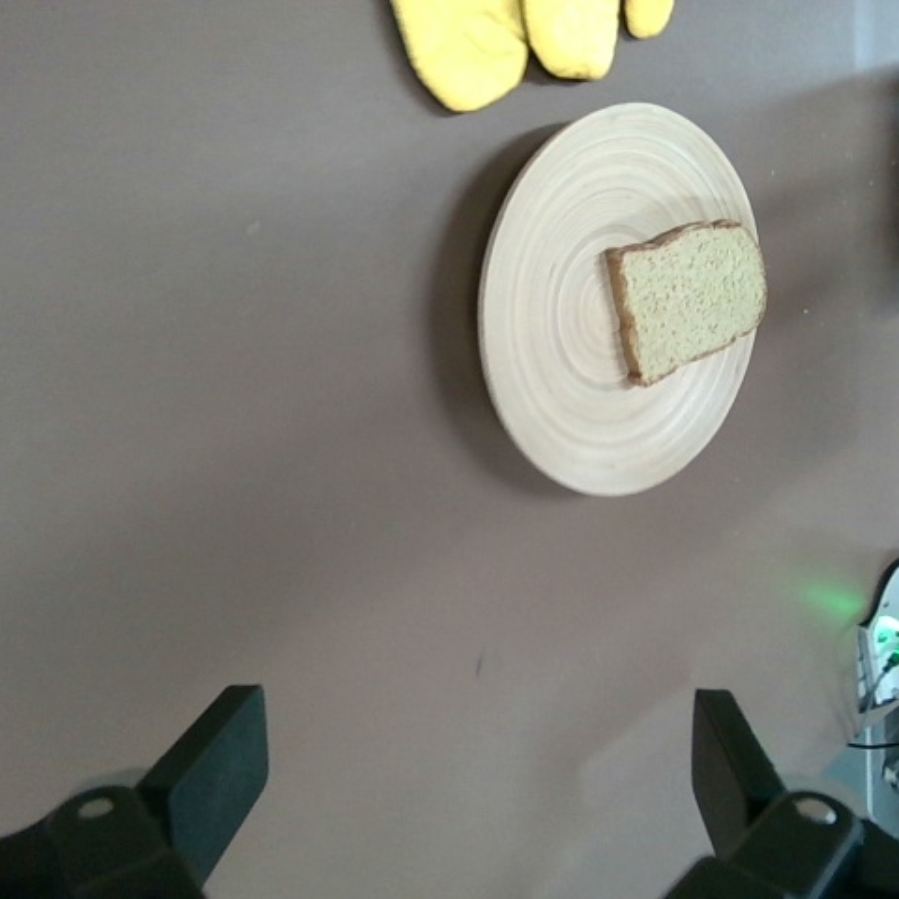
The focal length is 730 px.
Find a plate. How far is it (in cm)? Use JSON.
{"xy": [633, 173], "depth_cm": 55.7}
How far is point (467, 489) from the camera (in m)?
0.560
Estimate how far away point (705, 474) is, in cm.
73.2
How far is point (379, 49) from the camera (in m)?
0.451
